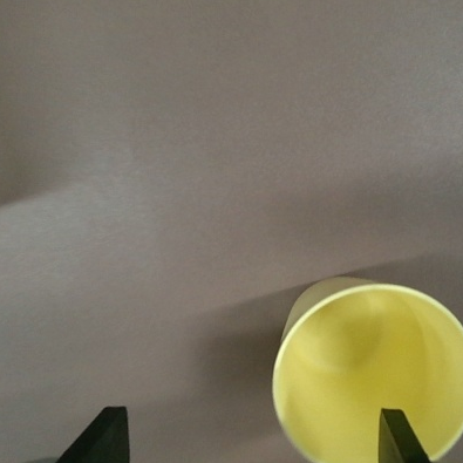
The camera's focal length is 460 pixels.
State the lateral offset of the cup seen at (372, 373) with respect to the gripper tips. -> right: 2.3 inches
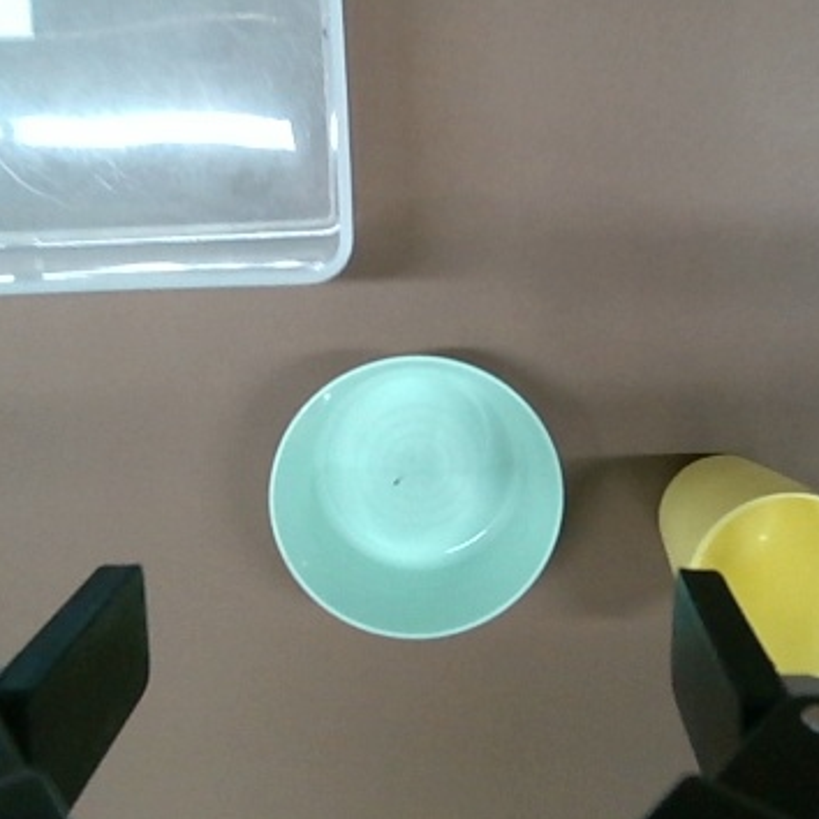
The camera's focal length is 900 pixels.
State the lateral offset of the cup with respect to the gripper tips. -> right: 5.8 inches
